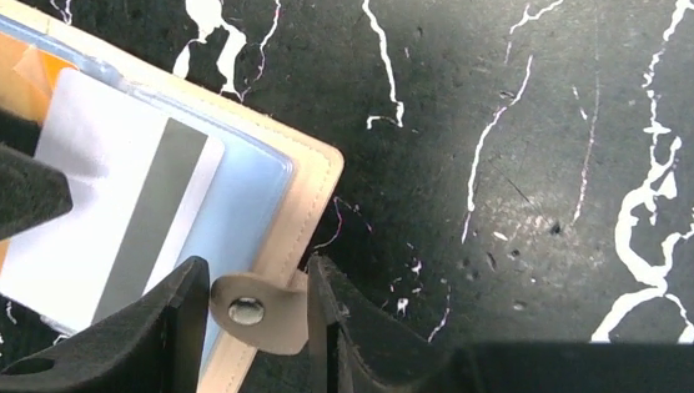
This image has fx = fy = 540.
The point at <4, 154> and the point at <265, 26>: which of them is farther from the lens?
The point at <265, 26>
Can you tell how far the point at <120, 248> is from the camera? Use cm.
17.0 cm
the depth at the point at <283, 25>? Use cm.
15.3 cm
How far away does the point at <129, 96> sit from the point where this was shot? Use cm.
15.8 cm
